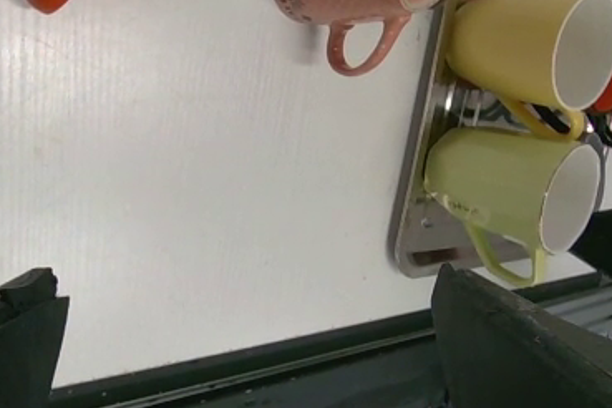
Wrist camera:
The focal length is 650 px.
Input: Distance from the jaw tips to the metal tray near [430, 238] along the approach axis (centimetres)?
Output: 25.1 cm
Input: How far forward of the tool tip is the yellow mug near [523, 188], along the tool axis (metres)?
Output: 0.212 m
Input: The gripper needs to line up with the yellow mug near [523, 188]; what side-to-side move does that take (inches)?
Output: right: 7.3 in
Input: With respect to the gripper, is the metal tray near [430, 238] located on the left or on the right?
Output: right
